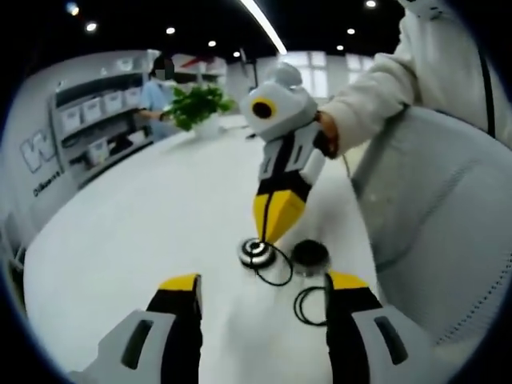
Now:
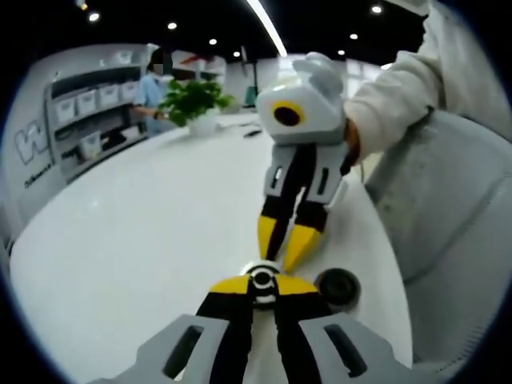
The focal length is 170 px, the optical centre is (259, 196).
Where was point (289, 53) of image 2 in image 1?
[288, 50]
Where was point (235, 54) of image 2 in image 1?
[235, 54]
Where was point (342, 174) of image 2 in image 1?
moved
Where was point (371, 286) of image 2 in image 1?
[344, 256]
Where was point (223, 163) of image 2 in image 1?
[227, 163]
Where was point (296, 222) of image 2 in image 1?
moved
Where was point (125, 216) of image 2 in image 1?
[143, 211]
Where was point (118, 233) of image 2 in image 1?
[139, 224]
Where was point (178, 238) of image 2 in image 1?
[191, 223]
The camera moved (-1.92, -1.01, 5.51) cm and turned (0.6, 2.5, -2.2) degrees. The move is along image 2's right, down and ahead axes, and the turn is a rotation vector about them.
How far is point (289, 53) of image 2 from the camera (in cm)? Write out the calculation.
Match in image 1: (288, 50)
Lens distortion: too large to triangulate
Estimated depth ≈ 361.1 cm
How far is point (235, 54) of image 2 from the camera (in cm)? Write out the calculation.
Match in image 1: (235, 54)
Lens distortion: too large to triangulate
Estimated depth ≈ 362.3 cm
